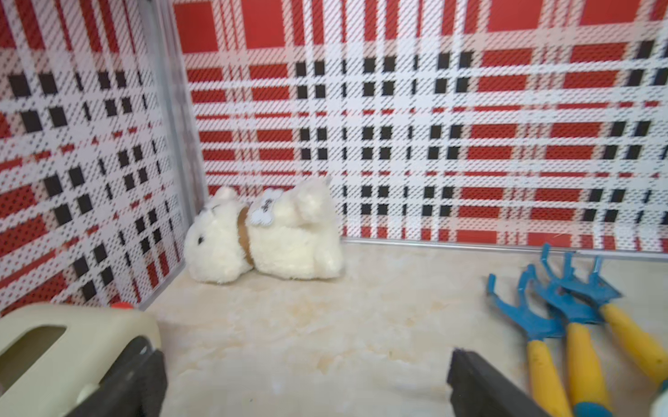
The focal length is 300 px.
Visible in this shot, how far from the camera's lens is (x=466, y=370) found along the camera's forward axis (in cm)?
9.3

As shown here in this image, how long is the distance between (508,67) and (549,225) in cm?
26.7

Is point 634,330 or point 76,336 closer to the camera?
point 76,336

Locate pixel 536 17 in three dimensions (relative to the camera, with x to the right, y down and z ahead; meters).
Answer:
(0.277, -0.249, 0.442)

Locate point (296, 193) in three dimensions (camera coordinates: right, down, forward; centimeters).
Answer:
(-4.9, -1.8, 38.7)

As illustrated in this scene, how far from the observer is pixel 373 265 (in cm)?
47.9

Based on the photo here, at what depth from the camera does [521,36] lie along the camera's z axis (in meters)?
0.454

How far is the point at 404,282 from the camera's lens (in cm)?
44.4

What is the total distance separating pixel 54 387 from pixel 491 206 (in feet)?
1.969

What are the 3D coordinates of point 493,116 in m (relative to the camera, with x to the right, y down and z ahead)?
(0.248, -0.136, 0.503)

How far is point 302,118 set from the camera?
52.7 cm

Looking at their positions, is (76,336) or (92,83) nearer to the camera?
(76,336)

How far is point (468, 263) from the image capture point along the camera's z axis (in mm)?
485

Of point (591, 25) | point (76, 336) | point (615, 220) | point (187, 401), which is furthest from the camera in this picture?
point (615, 220)

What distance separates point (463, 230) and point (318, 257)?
310 mm

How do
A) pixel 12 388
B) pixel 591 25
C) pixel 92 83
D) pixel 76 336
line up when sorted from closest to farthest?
pixel 12 388 → pixel 76 336 → pixel 92 83 → pixel 591 25

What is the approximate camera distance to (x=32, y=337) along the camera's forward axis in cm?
21.5

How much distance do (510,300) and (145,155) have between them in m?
0.563

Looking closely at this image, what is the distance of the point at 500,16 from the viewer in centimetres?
44.4

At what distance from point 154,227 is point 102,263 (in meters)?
0.110

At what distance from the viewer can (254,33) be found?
47.5 cm

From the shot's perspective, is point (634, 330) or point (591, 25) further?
point (591, 25)

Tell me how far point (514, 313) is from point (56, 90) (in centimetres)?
57.2
